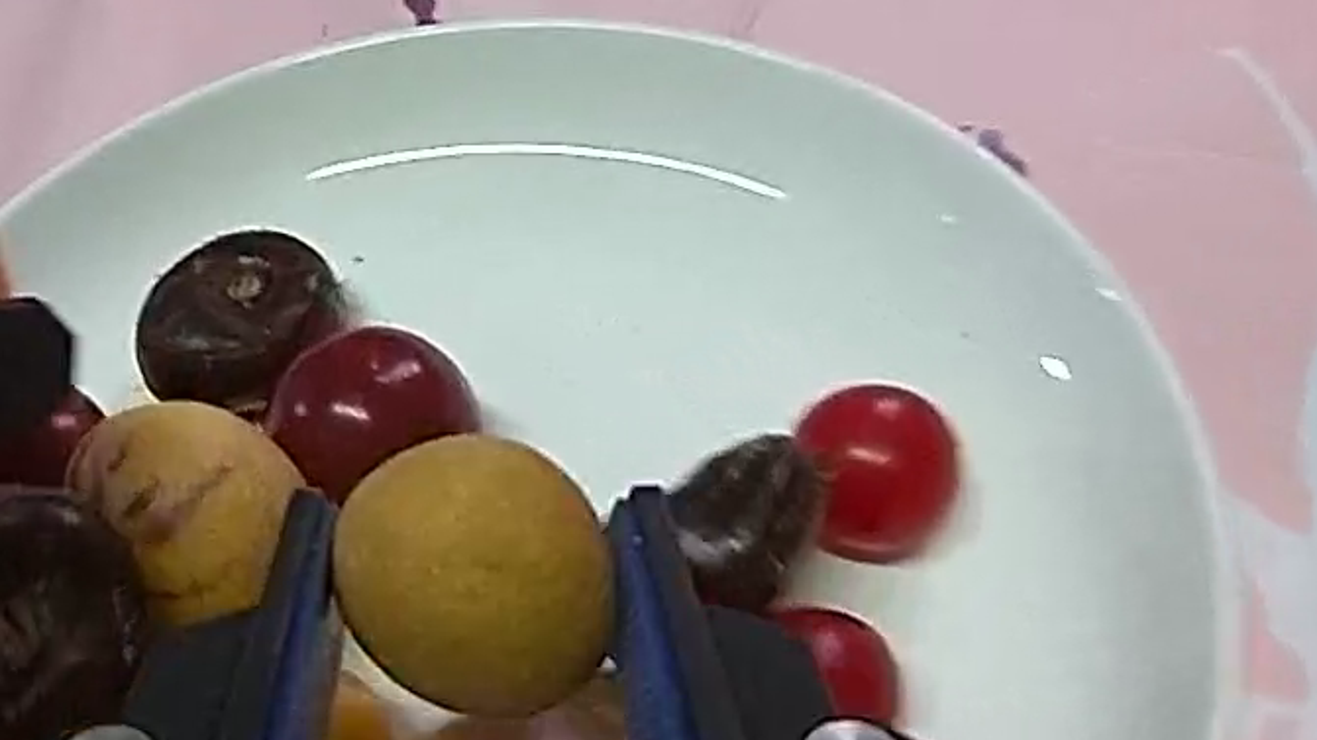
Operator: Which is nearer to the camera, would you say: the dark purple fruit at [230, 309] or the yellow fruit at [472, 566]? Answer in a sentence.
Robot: Looking at the dark purple fruit at [230, 309] and the yellow fruit at [472, 566], what sits nearer the lens is the yellow fruit.
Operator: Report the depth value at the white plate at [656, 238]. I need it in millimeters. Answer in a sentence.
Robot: The picture puts the white plate at [656, 238] at a depth of 255mm.
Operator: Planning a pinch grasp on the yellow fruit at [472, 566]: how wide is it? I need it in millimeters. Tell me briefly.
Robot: In reality, the yellow fruit at [472, 566] is 25mm wide.
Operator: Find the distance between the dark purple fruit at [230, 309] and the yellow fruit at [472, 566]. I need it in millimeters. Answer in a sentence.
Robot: The dark purple fruit at [230, 309] and the yellow fruit at [472, 566] are 139mm apart.
